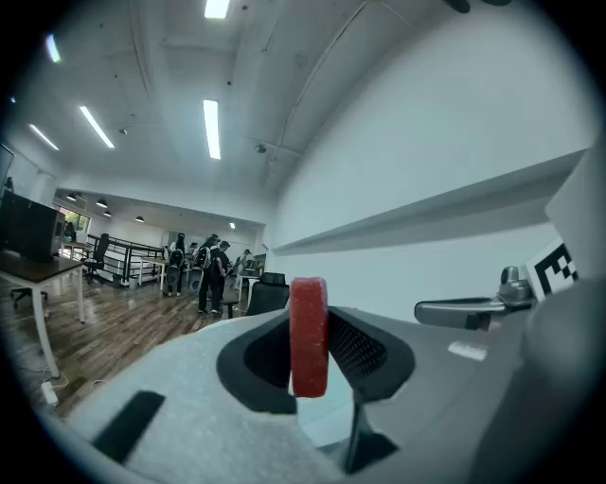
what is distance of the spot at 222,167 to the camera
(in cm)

around 298.6 cm

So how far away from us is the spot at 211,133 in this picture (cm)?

around 156.3 cm

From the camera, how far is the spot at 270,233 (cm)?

around 354.7 cm

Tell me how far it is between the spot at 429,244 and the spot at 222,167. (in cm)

around 399.4 cm

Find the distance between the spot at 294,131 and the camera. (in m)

around 1.849 m

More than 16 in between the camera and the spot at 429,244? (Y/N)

Y

